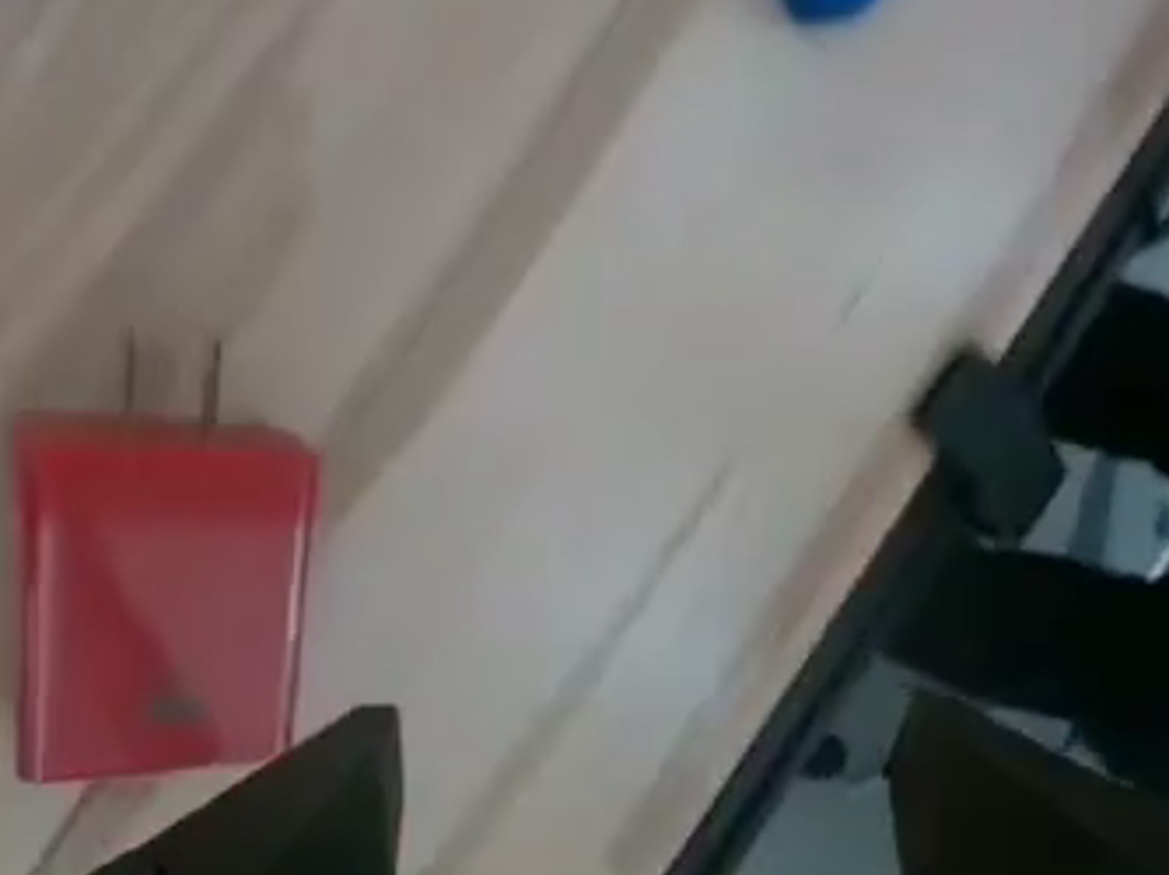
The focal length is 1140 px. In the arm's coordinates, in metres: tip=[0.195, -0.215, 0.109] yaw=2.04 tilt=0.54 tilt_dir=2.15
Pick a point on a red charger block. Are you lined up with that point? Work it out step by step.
Red charger block: pixel (159, 596)
Where the gripper would land: (311, 519)
Offset right in the image ≈ -0.026 m
Offset up in the image ≈ -0.009 m
Image right, in the arm's axes = (cos(yaw), sin(yaw)) = (cos(2.04), sin(2.04)) = (-0.452, 0.892)
Image up, in the arm's axes = (-sin(yaw), cos(yaw)) = (-0.892, -0.452)
Move = offset right × image right + offset up × image up = -0.026 × (-0.452, 0.892) + (-0.009) × (-0.892, -0.452) = (0.020, -0.019) m
Goal = tip + move = (0.195, -0.215) + (0.020, -0.019) = (0.215, -0.234) m
Distance to move = √(0.020² + (-0.019)²) = 0.028 m
Lined up (within 0.02 m)? 0.028 ≥ 0.02, so no
